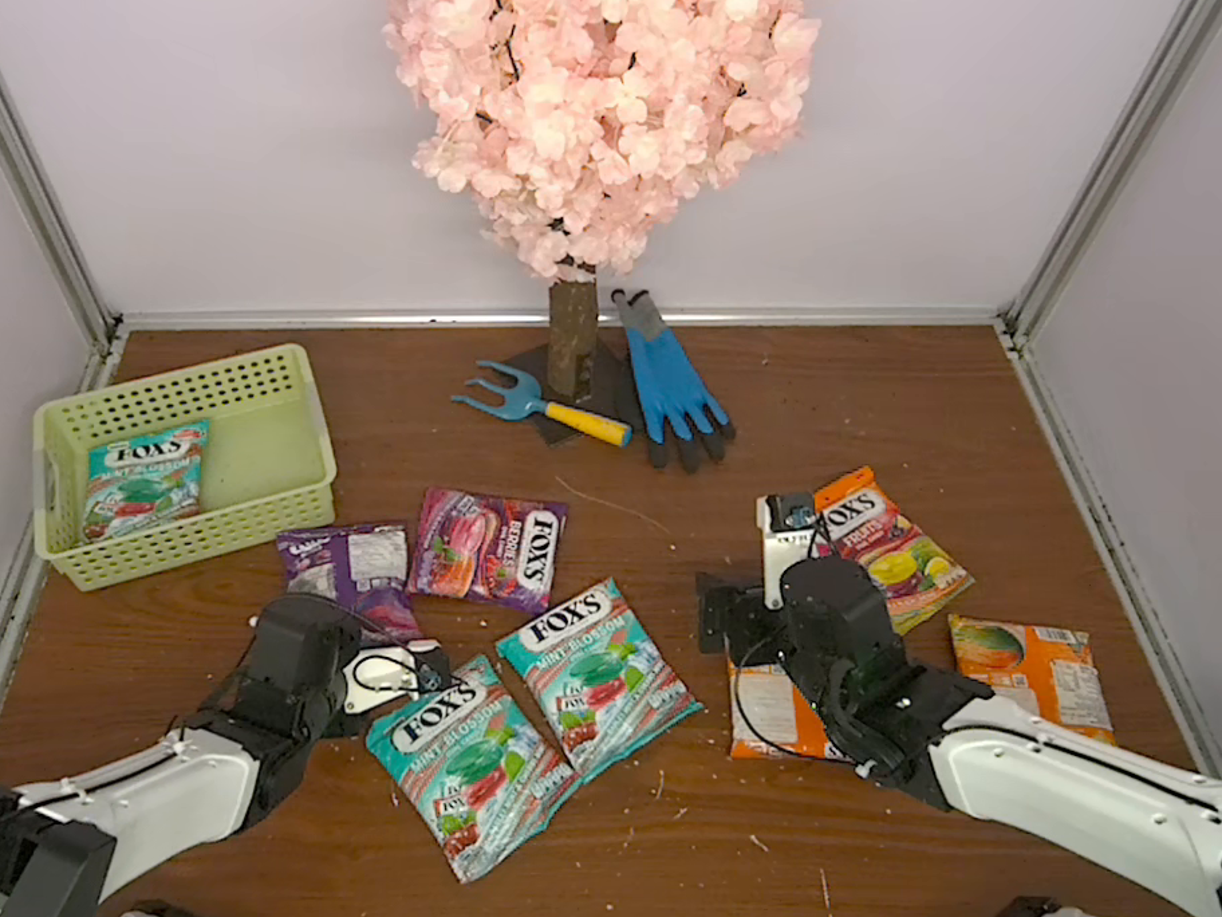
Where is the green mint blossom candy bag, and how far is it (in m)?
(599, 684), 0.906 m
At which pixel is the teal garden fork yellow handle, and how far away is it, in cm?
(516, 406), 114.1 cm
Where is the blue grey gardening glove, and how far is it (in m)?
(674, 409), 1.113 m
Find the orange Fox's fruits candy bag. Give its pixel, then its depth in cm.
(917, 583), 97.6 cm
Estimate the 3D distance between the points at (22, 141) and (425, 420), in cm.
53.1
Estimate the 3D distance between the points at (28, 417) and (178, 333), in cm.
24.3
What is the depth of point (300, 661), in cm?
70.8
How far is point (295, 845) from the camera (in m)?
0.840
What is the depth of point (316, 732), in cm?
74.2
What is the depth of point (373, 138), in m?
0.779
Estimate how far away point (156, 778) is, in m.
0.564
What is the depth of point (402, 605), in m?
0.966
